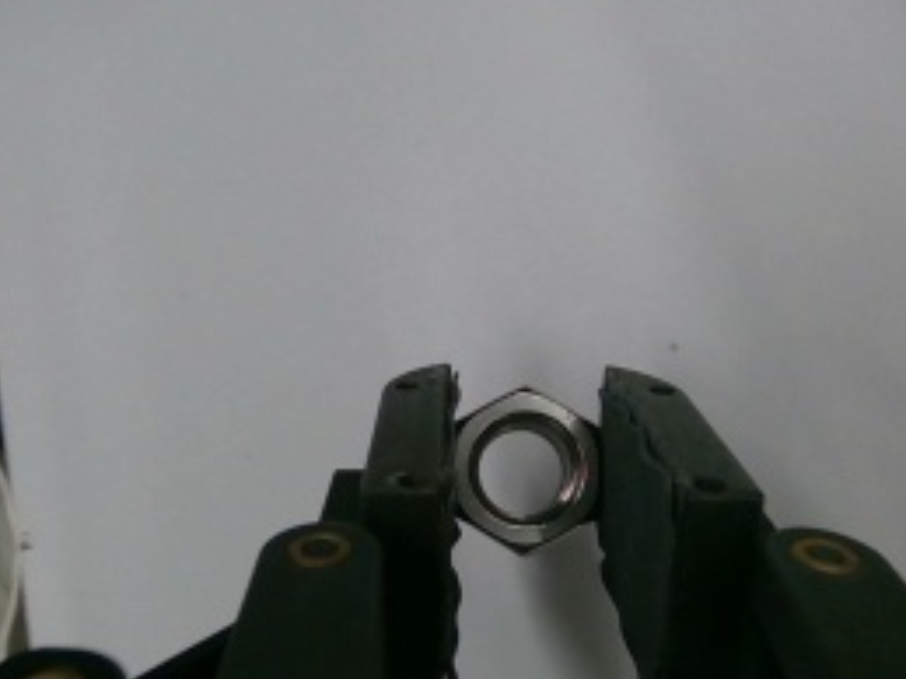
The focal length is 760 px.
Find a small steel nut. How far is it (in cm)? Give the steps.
Pixel: (519, 414)
Edge pixels: (526, 390), (526, 551)
Span in the image = 551 - 390 = 161 px
True span: about 2.2 cm
Depth = focal length * true span / span in the image = 760 * 2.2 / 161 = 10.4 cm
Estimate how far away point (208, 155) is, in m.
0.170
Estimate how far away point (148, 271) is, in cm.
16.5
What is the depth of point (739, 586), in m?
0.072
